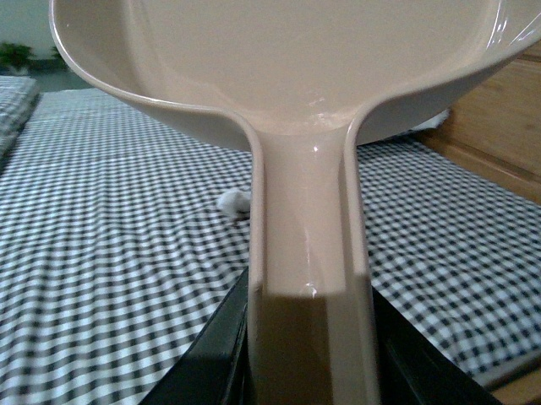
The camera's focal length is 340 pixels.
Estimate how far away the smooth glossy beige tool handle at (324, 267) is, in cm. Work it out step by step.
Physical span: about 2.6 cm
Edge pixels: (250, 273), (367, 265)
Span in pixels = sqrt((367 - 250)^2 + (273 - 265)^2) = 117 px
Distance = focal length * physical span / span in pixels = 340 * 2.6 / 117 = 7.6 cm
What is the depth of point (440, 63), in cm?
16.0
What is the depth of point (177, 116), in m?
0.104
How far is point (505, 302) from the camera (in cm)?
46.3
